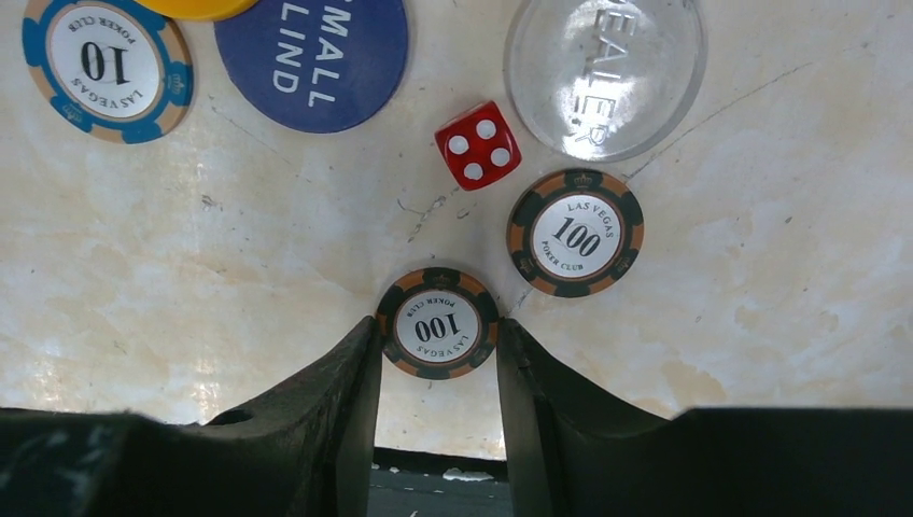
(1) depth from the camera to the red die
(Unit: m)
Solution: Approx. 0.113 m.
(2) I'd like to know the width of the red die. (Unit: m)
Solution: Approx. 0.017 m.
